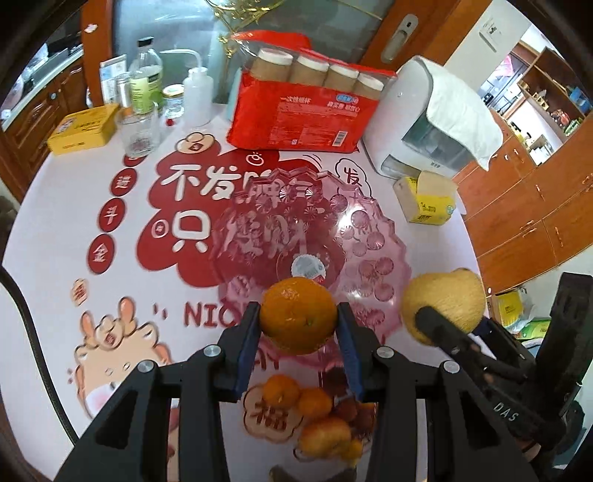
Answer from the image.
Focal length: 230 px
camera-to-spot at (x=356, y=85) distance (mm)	332
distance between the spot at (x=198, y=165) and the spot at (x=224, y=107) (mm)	209
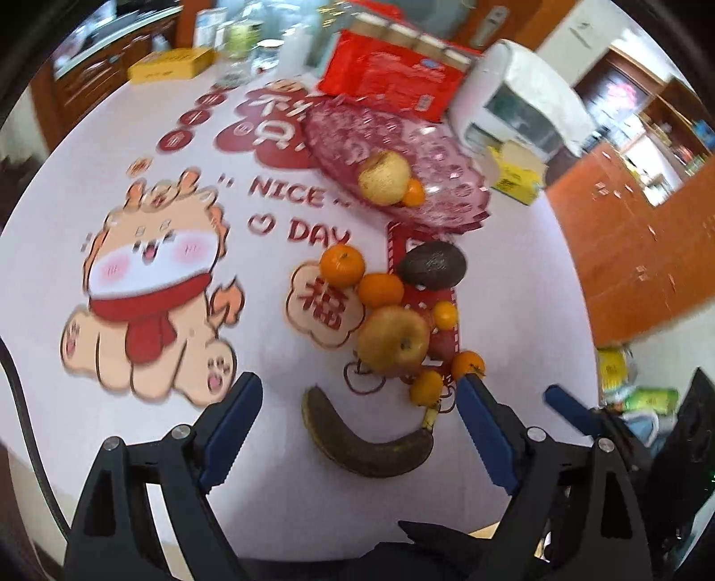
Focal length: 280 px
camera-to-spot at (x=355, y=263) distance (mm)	258
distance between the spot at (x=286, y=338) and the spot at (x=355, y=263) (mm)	95
